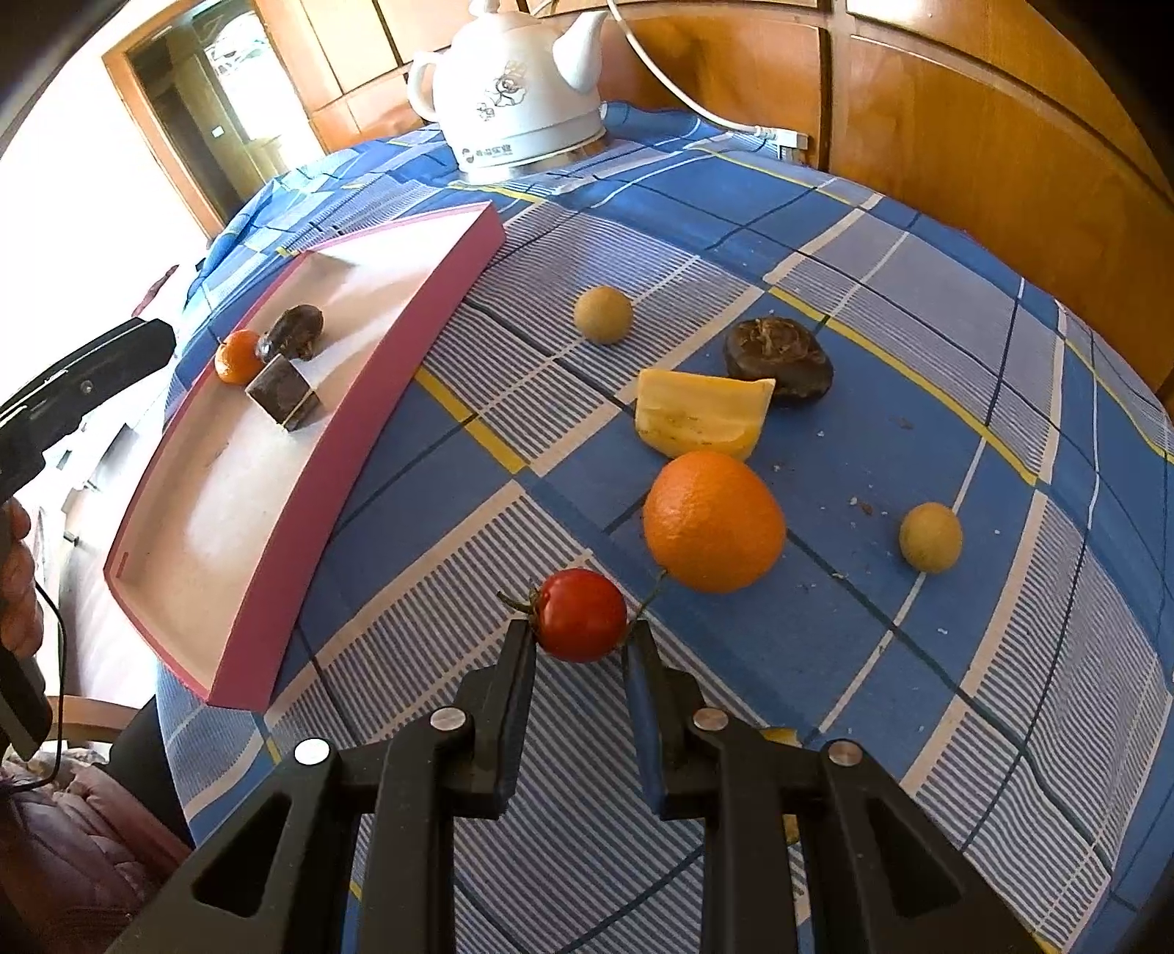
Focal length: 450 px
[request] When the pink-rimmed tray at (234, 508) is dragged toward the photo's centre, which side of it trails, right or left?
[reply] left
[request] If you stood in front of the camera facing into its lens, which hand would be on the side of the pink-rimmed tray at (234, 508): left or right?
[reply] right
